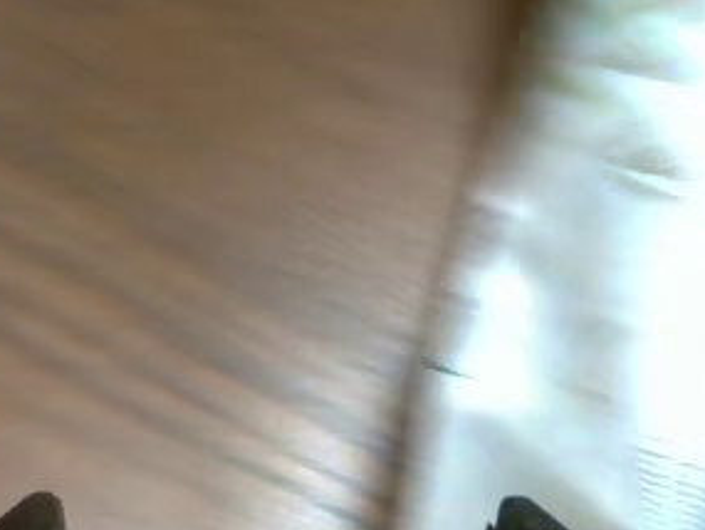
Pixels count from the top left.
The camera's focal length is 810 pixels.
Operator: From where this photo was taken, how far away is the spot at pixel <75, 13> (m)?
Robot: Close to 0.14 m.
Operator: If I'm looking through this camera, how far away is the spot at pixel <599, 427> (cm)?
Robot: It's about 19 cm away.
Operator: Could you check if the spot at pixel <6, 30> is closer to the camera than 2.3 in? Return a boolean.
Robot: False
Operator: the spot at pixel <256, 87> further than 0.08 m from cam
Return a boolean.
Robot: True
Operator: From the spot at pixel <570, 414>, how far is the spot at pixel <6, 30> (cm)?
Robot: Around 14 cm.
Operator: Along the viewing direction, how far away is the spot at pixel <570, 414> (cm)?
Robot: It's roughly 19 cm from the lens.
